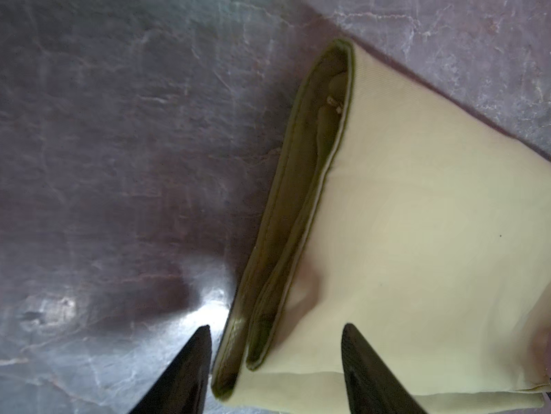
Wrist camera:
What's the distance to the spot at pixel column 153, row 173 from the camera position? About 3.7 in.
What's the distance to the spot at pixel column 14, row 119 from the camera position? About 2.9 in.
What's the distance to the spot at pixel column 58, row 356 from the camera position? About 3.6 in.
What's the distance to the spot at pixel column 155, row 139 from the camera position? About 3.6 in.
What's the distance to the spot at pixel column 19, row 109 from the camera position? About 2.9 in.
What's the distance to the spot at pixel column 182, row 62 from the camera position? About 3.5 in.
